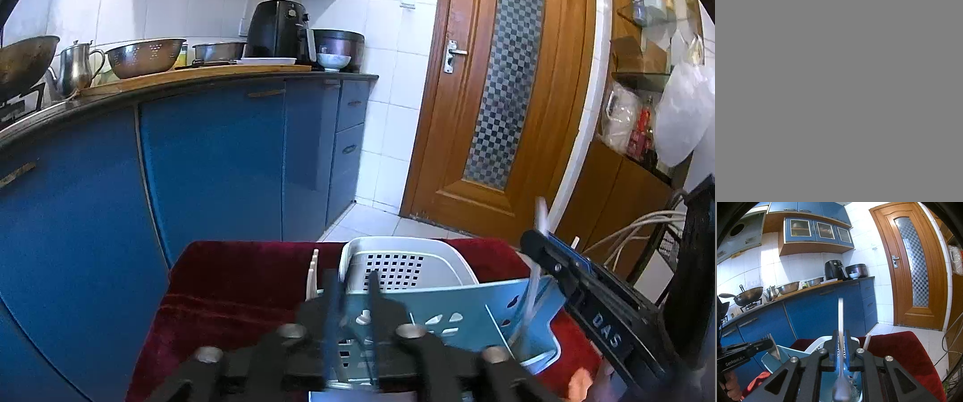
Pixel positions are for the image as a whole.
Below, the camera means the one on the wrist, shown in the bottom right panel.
- Depth of the dark worktop at (824,285) from the viewer (cm)?
- 73.3 cm
- How far does the white plastic spoon at (840,325) lie from the point of view of this shot (cm)?
- 12.0 cm
- Is the black air fryer at (834,269) at less than 50 cm from the camera? Answer yes or no.
- no
- Say how far the white plastic spoon at (840,325) is from point (779,341). Give it in cm.
- 61.5 cm
- Can you tell me whether point (791,249) or point (864,263) is closer to the camera?
- point (791,249)
- Which object has the greater depth, point (908,340) or point (881,298)?
- point (881,298)
- Which one's further back, point (906,285) or point (779,341)?
- point (906,285)
- Tell me the distance between the camera and point (848,265). Give it in cm.
- 157.5 cm
